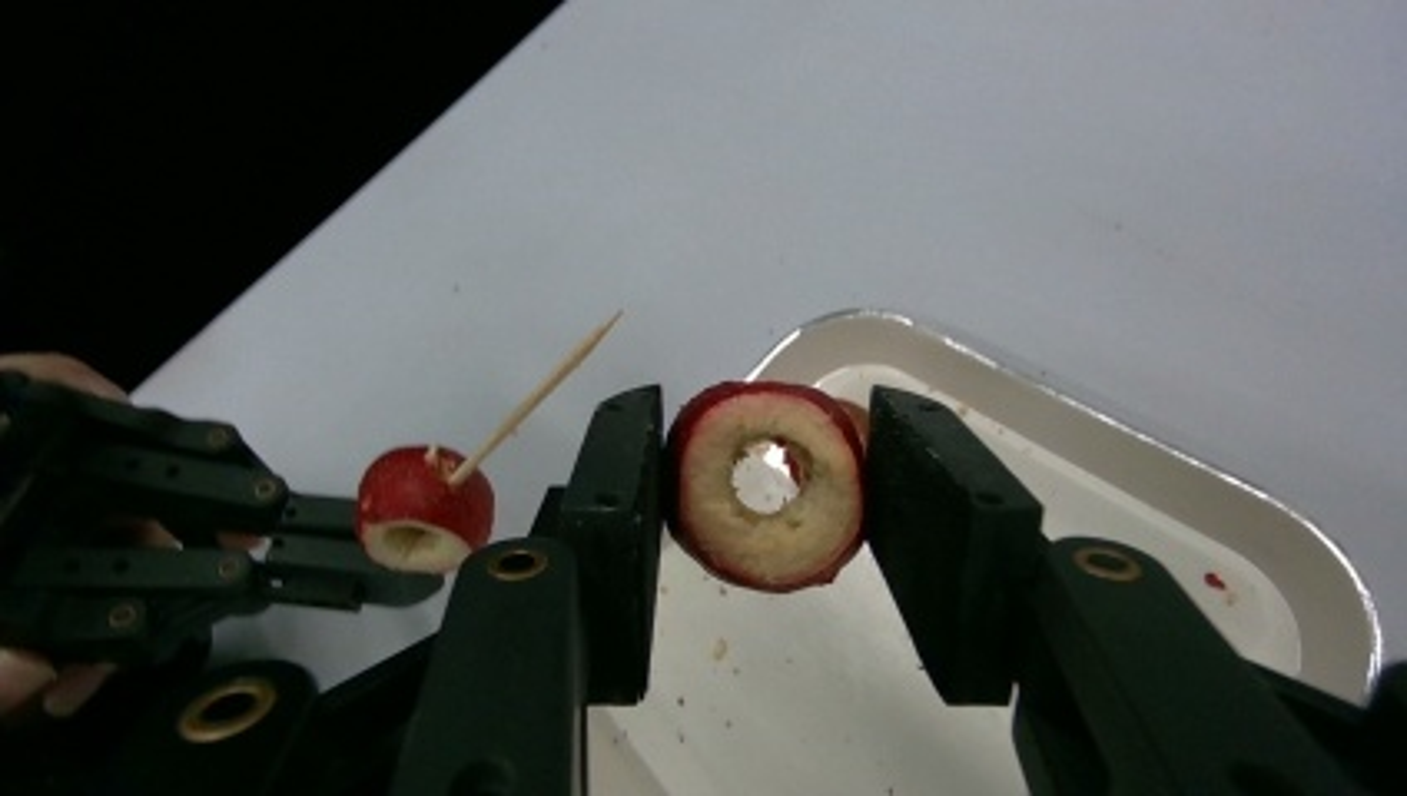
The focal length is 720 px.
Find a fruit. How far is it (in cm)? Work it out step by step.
Pixel: (764, 446)
Edge pixels: (764, 383), (764, 588)
Apparent span = 588 - 383 = 205 px
Physical span ≈ 2.3 cm
Depth = focal length × physical span / apparent span = 720 × 2.3 / 205 = 8.1 cm
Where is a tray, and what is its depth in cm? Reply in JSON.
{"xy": [794, 704], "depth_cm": 17.9}
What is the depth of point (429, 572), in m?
0.17
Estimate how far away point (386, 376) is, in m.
0.33
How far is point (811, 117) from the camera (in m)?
0.30
